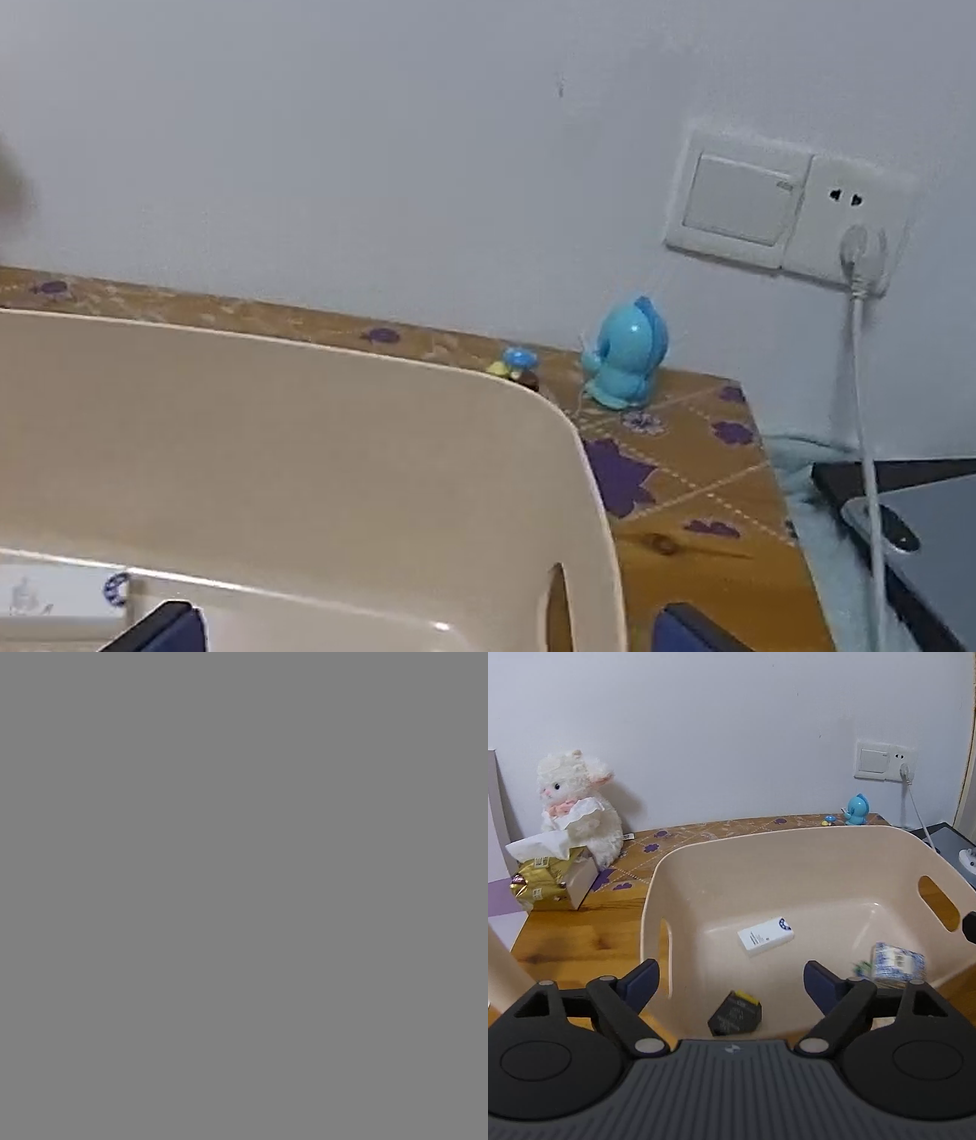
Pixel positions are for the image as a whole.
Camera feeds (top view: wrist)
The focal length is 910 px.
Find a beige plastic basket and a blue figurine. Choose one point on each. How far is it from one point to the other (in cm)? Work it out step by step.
Beige plastic basket: pixel (159, 346), depth ≈ 33.6 cm
Blue figurine: pixel (627, 352), depth ≈ 55.9 cm
Gap across the image ≈ 22.2 cm
Depth gap = 55.9 - 33.6 = 22.3 cm
Distance = √(gap across the image² + depth gap²) = √(22.2² + 22.3²) = 31.5 cm
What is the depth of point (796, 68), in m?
0.54
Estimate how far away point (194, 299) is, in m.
0.64
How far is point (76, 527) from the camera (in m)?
0.37
